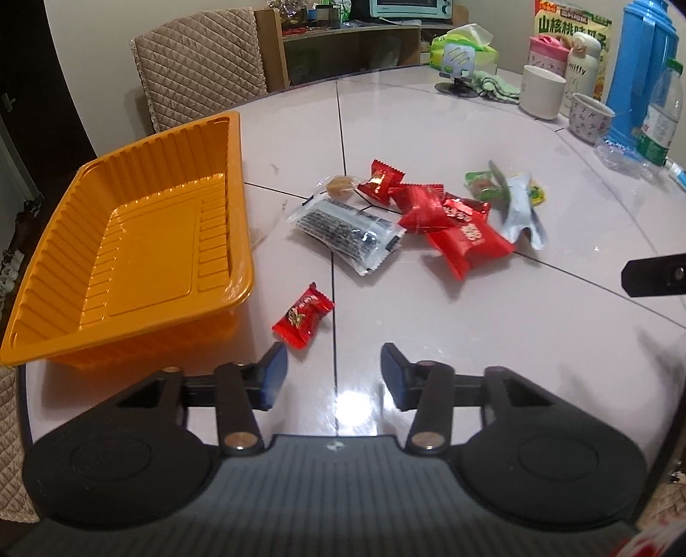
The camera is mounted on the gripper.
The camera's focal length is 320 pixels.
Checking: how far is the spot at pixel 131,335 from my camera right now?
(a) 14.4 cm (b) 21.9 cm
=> (a)
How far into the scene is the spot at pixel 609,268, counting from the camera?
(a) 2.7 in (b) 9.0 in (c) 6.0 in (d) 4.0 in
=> (b)
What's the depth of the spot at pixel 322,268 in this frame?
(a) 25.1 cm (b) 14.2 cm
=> (a)
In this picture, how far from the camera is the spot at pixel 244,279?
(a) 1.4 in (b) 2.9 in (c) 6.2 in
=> (c)
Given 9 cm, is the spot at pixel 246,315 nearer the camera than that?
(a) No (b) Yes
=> (a)
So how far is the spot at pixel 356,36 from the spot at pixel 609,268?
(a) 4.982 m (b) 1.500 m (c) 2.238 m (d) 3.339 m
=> (b)
